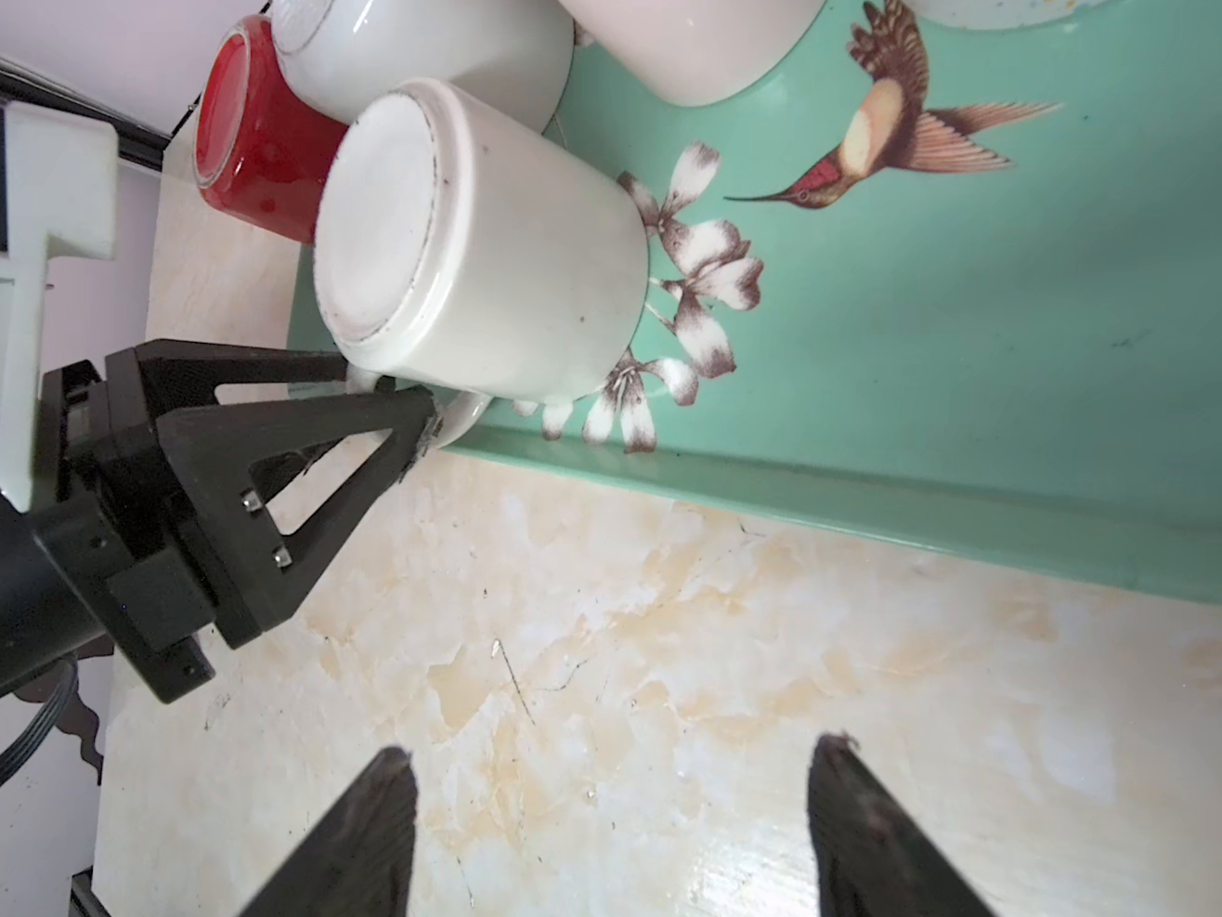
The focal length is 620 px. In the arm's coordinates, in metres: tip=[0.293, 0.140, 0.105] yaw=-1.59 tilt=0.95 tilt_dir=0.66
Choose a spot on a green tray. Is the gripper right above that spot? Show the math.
Green tray: pixel (1155, 362)
Spot straight below the gripper: (851, 696)
Gap right in the picture ~ 0.072 m
Gap up in the picture ~ 0.070 m
Picture right, in the arm's axes = (cos(yaw), sin(yaw)) = (cos(-1.59), sin(-1.59)) = (-0.019, -1.000)
Picture up, in the arm's axes = (-sin(yaw), cos(yaw)) = (1.000, -0.019)
Move = gap right * picture right + gap up * picture up = 0.072 * (-0.019, -1.000) + 0.070 * (1.000, -0.019) = (0.069, -0.073) m
New position = tip + move = (0.293, 0.140) + (0.069, -0.073) = (0.362, 0.067) m
Length of the move = sqrt(0.069**2 + (-0.073)**2) = 0.100 m
Lined up (within 0.02 m)? 0.100 >= 0.02, so no
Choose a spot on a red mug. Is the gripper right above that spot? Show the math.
Red mug: pixel (264, 153)
Spot straight below the gripper: (851, 696)
Gap right in the picture ~ -0.204 m
Gap up in the picture ~ 0.192 m
Picture right, in the arm's axes = (cos(yaw), sin(yaw)) = (cos(-1.59), sin(-1.59)) = (-0.019, -1.000)
Picture up, in the arm's axes = (-sin(yaw), cos(yaw)) = (1.000, -0.019)
Move = gap right * picture right + gap up * picture up = -0.204 * (-0.019, -1.000) + 0.192 * (1.000, -0.019) = (0.196, 0.200) m
New position = tip + move = (0.293, 0.140) + (0.196, 0.200) = (0.489, 0.340) m
Length of the move = sqrt(0.196**2 + 0.200**2) = 0.280 m
Lined up (within 0.02 m)? 0.280 >= 0.02, so no
